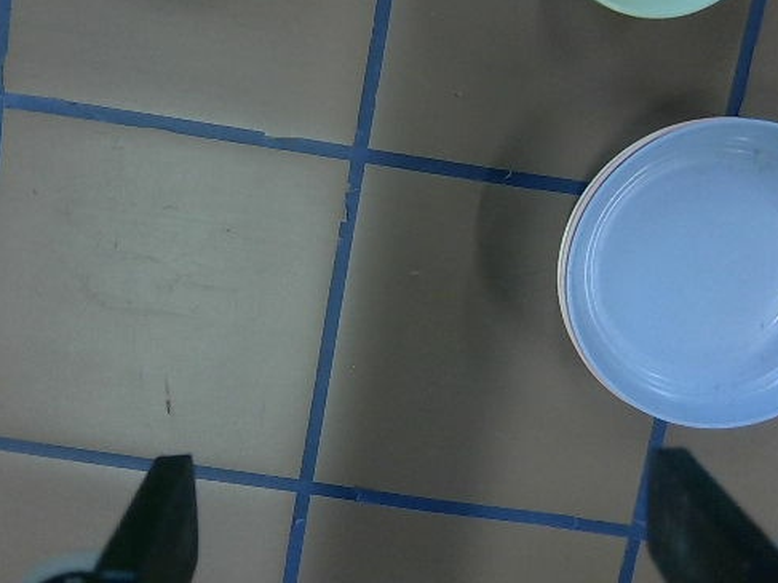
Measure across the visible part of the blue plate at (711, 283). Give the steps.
True span ≈ 20.5 cm
Opposite edges: (712, 118), (712, 427)
Span in the image = 427 - 118 = 309 px
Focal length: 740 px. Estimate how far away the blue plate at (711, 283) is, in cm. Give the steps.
Depth = focal length * true span / span in the image = 740 * 20.5 / 309 = 49.1 cm
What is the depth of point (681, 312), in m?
0.507
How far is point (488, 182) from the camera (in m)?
0.499
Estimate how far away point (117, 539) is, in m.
0.115
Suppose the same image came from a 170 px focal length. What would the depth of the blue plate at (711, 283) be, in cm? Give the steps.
Depth = focal length * true span / span in the image = 170 * 20.5 / 309 = 11.3 cm
